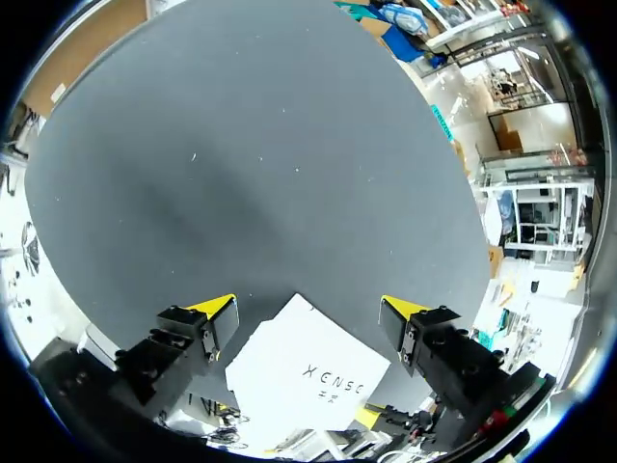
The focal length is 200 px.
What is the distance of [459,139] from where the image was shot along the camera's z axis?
1.964m

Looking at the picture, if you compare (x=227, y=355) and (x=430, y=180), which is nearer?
(x=227, y=355)

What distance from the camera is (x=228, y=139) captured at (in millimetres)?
193

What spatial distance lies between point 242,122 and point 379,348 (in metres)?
0.390

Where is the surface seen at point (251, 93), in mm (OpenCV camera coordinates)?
(-71, -161, 199)

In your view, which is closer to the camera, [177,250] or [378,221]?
[177,250]

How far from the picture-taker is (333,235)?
0.246 metres

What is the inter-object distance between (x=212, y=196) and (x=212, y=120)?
8.7 centimetres

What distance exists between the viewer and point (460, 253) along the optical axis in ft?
1.306

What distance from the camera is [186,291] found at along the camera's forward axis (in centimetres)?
17.8

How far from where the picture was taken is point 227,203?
196mm

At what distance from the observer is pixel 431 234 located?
1.097ft

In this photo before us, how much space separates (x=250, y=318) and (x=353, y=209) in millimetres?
183

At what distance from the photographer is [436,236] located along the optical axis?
343 millimetres

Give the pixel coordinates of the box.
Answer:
(308, 370)

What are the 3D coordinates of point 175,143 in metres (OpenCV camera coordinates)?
(-0.143, -0.089, 0.169)

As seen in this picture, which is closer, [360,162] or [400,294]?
[360,162]

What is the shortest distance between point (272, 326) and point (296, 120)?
246 millimetres
